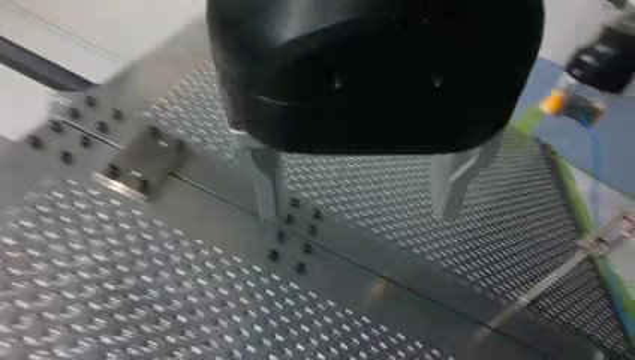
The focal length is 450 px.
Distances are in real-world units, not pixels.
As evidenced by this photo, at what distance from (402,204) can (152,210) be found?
340mm

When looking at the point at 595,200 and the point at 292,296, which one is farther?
the point at 595,200

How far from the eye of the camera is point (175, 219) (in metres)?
0.425

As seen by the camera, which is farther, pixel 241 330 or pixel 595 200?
pixel 595 200

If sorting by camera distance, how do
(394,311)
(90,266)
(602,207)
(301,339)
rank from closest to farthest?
(90,266) < (301,339) < (394,311) < (602,207)

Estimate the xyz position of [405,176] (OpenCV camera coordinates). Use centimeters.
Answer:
(12.5, -2.7, 69.1)

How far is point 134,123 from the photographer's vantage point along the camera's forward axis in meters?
0.494

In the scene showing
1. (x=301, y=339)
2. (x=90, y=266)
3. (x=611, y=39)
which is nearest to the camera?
(x=90, y=266)

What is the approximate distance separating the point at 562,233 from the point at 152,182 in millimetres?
696

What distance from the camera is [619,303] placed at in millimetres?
712

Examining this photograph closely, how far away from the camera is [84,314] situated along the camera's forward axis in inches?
12.76

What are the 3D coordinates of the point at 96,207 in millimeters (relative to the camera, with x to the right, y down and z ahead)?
(-195, 12, 394)

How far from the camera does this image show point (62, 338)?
1.004 ft

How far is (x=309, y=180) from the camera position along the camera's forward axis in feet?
1.865

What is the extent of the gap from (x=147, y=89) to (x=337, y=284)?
32.5 cm

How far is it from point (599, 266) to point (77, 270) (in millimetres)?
791

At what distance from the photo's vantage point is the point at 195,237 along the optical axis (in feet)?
1.380

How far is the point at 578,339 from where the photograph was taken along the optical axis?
0.590 metres

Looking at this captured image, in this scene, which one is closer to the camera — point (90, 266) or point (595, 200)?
point (90, 266)

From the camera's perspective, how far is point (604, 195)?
108.5 cm

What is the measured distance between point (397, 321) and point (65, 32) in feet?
5.813

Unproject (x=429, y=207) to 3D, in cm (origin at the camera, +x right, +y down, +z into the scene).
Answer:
(15.4, 2.0, 65.8)

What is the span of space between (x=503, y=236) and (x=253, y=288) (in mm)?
447
